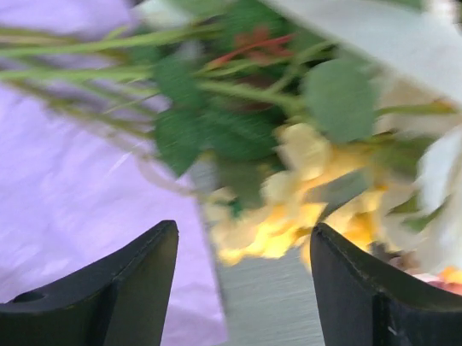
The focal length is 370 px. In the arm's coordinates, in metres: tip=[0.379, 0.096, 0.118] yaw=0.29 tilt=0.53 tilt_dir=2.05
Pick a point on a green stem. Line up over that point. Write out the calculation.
Green stem: at (171, 36)
Going straight down, the gripper lands at: (252, 186)
Gap right in the picture ≈ -0.050 m
Gap up in the picture ≈ 0.076 m
Picture right, in the arm's axes = (cos(yaw), sin(yaw)) = (cos(0.29), sin(0.29)) = (0.958, 0.286)
Picture up, in the arm's axes = (-sin(yaw), cos(yaw)) = (-0.286, 0.958)
Move = gap right × picture right + gap up × picture up = -0.050 × (0.958, 0.286) + 0.076 × (-0.286, 0.958) = (-0.070, 0.059) m
Target = tip + move = (0.379, 0.096) + (-0.070, 0.059) = (0.309, 0.155) m
Length of the move = √((-0.070)² + 0.059²) = 0.092 m
Already lined up (within 0.02 m)? 0.092 ≥ 0.02, so no
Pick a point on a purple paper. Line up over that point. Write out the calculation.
Purple paper: at (22, 198)
Going straight down, the gripper lands at: (252, 186)
Gap right in the picture ≈ -0.179 m
Gap up in the picture ≈ -0.037 m
Picture right, in the arm's axes = (cos(yaw), sin(yaw)) = (cos(0.29), sin(0.29)) = (0.958, 0.286)
Picture up, in the arm's axes = (-sin(yaw), cos(yaw)) = (-0.286, 0.958)
Move = gap right × picture right + gap up × picture up = -0.179 × (0.958, 0.286) + (-0.037) × (-0.286, 0.958) = (-0.161, -0.087) m
Target = tip + move = (0.379, 0.096) + (-0.161, -0.087) = (0.218, 0.009) m
Length of the move = √((-0.161)² + (-0.087)²) = 0.183 m
Already lined up (within 0.02 m)? 0.183 ≥ 0.02, so no
